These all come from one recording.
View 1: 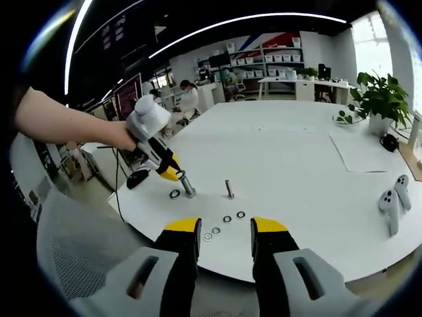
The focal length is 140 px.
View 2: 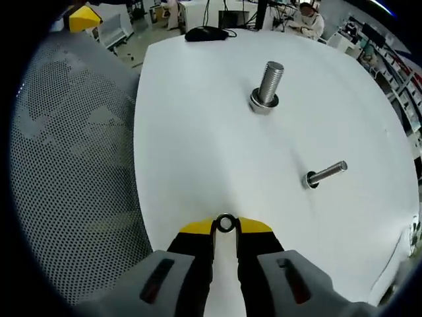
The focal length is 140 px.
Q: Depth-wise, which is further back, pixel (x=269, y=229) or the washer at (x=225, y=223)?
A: washer at (x=225, y=223)
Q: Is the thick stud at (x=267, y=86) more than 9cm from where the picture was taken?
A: yes
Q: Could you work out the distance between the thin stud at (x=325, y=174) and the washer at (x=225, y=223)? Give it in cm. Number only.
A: 10.6
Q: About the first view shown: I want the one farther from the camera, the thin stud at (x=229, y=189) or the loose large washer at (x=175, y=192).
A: loose large washer
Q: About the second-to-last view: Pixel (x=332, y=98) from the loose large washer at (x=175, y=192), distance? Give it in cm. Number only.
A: 419.6
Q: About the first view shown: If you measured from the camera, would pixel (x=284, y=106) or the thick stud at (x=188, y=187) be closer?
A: thick stud at (x=188, y=187)
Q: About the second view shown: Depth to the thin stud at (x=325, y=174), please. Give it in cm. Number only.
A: 10.2
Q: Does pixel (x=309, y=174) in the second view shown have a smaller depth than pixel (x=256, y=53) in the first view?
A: yes
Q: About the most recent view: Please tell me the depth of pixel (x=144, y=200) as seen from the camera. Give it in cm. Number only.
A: 12.9
